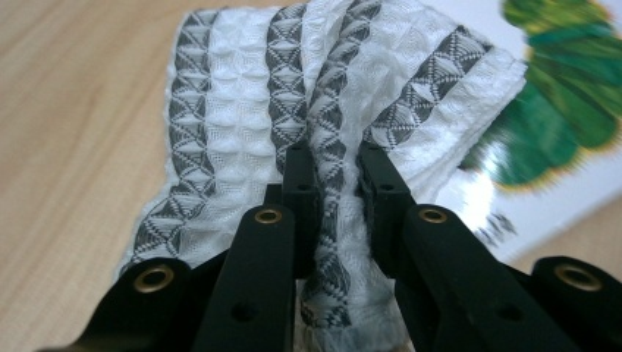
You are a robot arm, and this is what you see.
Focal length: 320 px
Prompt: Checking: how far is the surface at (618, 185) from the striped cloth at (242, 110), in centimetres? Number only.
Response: 13.8

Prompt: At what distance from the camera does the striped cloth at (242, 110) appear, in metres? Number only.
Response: 0.125

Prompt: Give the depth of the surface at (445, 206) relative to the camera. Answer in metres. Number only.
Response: 0.100

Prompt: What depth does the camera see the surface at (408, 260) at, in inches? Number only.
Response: 3.0

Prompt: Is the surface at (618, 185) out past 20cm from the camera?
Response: No.

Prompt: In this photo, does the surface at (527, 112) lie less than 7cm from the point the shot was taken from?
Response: No.

